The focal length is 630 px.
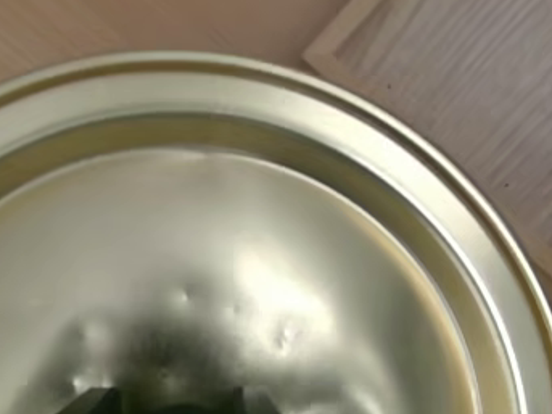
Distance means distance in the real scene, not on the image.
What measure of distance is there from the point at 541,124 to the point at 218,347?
0.164 metres

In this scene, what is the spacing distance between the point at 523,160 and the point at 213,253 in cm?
14.7

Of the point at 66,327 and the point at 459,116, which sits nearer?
the point at 66,327

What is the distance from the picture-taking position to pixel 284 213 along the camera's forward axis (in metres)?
0.152

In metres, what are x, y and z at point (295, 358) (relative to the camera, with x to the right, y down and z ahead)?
(0.005, 0.036, 0.149)

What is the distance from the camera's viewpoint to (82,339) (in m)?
0.144

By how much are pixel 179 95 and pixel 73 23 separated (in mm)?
131

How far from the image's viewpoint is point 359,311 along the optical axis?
0.152 m

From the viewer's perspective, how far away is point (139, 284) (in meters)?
0.147

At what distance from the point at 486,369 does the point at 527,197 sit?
109 millimetres

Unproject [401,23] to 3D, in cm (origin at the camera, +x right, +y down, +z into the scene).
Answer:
(4.8, -7.0, 24.7)

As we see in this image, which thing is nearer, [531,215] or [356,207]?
[356,207]

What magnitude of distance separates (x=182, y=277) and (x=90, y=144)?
1.50 inches

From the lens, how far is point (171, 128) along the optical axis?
148mm

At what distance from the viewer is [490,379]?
0.500ft

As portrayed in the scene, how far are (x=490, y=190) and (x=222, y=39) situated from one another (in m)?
0.119

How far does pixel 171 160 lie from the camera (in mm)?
151

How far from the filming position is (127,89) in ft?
0.473

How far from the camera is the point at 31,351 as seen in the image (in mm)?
143

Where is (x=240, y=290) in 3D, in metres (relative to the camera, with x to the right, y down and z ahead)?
(-0.009, 0.020, 0.149)

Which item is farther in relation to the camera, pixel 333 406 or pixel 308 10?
pixel 308 10
